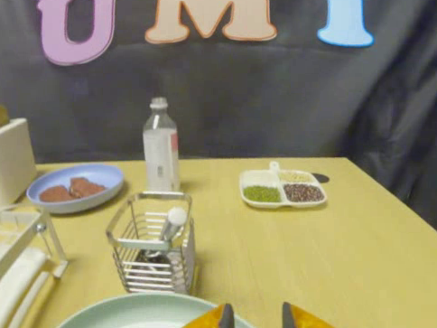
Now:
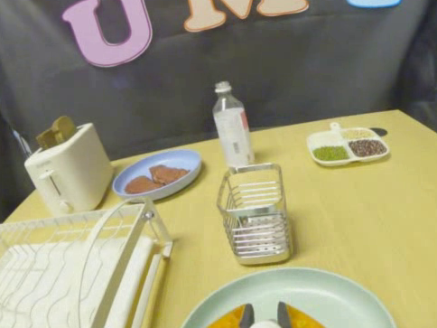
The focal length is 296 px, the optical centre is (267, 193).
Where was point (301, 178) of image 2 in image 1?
[223, 216]
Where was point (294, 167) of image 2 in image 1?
[219, 203]
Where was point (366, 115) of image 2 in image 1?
[310, 159]
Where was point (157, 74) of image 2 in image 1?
[108, 81]
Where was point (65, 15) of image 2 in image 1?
[40, 3]
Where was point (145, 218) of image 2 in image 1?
[37, 229]
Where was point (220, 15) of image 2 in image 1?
[183, 30]
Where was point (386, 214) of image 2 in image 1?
[307, 267]
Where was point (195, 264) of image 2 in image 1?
[83, 291]
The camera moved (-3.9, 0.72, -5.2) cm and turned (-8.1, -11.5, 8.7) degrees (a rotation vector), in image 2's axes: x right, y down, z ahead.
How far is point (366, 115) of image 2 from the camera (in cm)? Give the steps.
Same point in image 1: (310, 159)
Lens distortion: too large to triangulate
Estimated depth ≈ 78.8 cm
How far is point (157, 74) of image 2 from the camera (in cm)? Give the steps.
Same point in image 1: (108, 81)
Lens distortion: too large to triangulate
Estimated depth ≈ 77.1 cm
